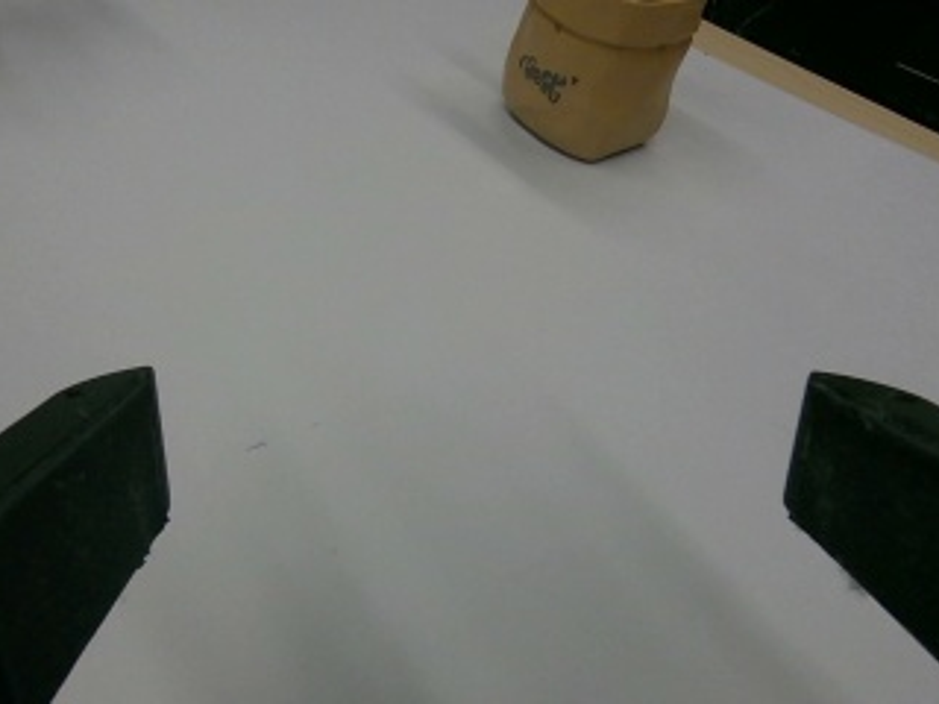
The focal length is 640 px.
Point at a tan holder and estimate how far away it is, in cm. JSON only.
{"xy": [600, 51], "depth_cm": 27.6}
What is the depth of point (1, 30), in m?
0.364
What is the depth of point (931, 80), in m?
1.681
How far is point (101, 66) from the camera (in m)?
0.347
